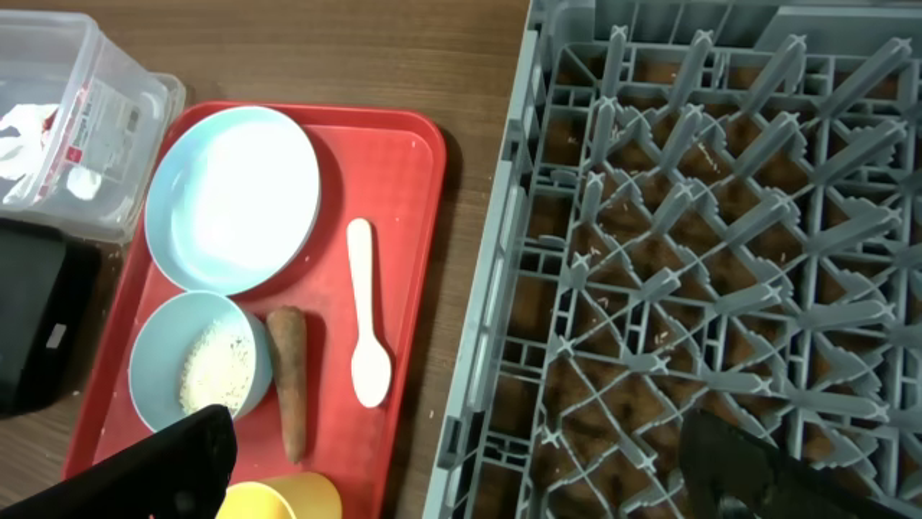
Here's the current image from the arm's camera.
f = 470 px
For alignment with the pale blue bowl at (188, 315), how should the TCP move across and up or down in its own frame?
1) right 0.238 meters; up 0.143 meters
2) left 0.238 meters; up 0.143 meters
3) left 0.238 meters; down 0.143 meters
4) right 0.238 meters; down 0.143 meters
3)

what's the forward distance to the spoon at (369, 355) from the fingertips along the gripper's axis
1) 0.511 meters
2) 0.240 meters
2)

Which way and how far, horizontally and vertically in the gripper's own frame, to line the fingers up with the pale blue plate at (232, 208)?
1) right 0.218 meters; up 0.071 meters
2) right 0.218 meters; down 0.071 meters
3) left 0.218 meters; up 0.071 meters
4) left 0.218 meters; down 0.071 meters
4)

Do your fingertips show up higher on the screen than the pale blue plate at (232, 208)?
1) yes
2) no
2)

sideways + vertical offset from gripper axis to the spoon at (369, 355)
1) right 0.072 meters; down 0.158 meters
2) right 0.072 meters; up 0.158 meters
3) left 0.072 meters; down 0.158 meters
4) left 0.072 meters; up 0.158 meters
3)

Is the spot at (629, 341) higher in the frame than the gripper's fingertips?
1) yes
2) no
1)

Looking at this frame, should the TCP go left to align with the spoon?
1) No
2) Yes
2)

